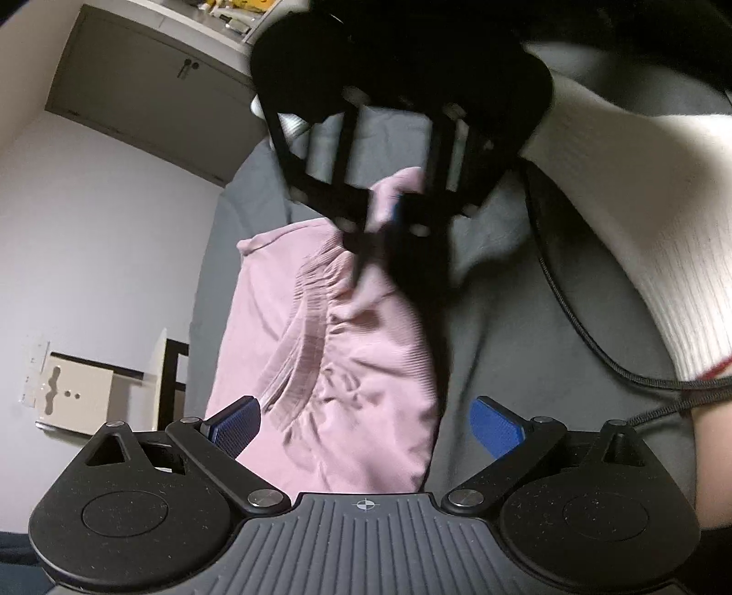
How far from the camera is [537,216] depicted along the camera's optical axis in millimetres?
189

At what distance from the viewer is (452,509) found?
6.1cm

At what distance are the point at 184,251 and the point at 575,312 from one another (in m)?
2.137

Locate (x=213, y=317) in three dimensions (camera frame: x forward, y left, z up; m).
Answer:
(0.587, 0.269, 0.007)

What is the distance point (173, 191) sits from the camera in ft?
6.437

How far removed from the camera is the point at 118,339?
4.594ft

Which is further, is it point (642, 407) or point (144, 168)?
point (144, 168)

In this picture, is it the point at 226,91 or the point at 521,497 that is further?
the point at 226,91

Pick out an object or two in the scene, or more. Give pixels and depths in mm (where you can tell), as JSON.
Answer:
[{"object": "grey bedsheet", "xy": [526, 321], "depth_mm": 189}, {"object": "white ribbed sleeve", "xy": [632, 220]}, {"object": "black cable", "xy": [590, 339]}, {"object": "beige box", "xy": [76, 398], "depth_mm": 1083}, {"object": "pink ribbed garment", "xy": [348, 366]}, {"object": "grey cabinet", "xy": [151, 87], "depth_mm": 1518}]

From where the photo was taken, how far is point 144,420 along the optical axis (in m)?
1.165

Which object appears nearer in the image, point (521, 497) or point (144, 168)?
point (521, 497)

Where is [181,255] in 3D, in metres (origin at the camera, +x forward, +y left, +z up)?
(1.863, 1.085, 0.396)

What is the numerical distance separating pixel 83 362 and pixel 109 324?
10.74 inches

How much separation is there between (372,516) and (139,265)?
6.654ft

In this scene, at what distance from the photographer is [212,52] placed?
4.745 ft

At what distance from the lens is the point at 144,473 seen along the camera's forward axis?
0.204 ft

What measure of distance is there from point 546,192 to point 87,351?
1790 millimetres

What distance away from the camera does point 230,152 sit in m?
2.107
